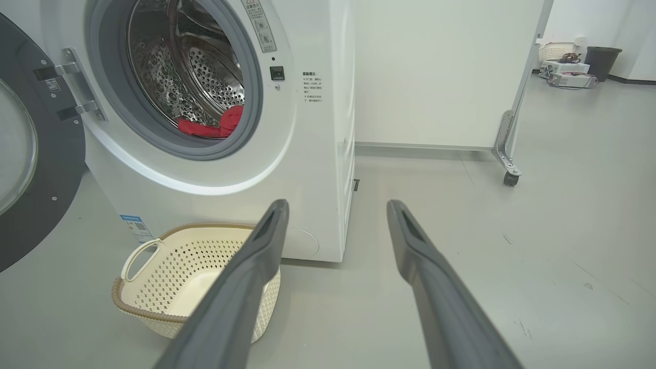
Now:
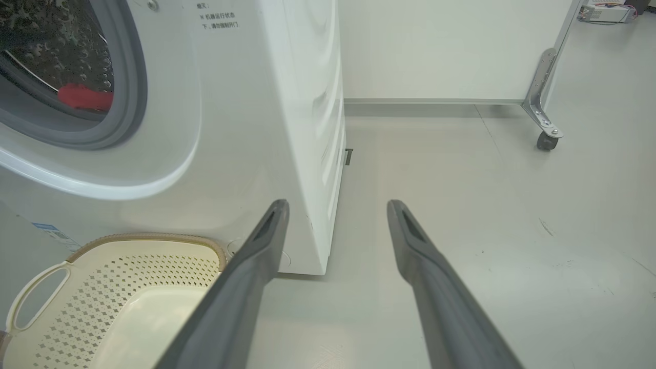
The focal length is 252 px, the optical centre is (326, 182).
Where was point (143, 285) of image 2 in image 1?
[201, 267]
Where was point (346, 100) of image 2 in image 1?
[357, 143]
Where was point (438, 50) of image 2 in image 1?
[426, 109]
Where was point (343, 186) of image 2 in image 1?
[352, 206]
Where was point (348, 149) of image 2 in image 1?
[356, 180]
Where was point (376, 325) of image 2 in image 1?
[379, 299]
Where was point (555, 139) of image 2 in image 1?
[516, 177]
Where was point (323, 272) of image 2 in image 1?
[340, 261]
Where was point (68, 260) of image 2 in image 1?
[160, 238]
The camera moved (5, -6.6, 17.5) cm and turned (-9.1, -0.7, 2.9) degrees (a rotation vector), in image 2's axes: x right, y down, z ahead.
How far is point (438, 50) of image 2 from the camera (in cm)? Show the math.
In image 1: (426, 109)
Lens distortion: small
With the camera's turn undone = (426, 109) rotated by (9.1, 0.7, -2.9) degrees = (431, 57)
Parallax in x = 431 − 438 = -7 px, too small to triangulate
Depth by eye ≈ 66.6 cm
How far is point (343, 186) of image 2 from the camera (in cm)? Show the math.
In image 1: (352, 206)
Lens distortion: small
With the camera's turn undone = (352, 206) rotated by (9.1, 0.7, -2.9) degrees = (355, 164)
Parallax in y = 164 − 186 = -22 px
Pixels from centre = 164 − 182 = -18 px
Depth = (focal length × move down − pixels from centre × move ahead) ÷ parallax = (252 × (-6.6) − (-18) × 17.5) ÷ (-22) = (-1663.2 − (-315)) ÷ (-22) = -1348.2 ÷ (-22) = 61.3 cm
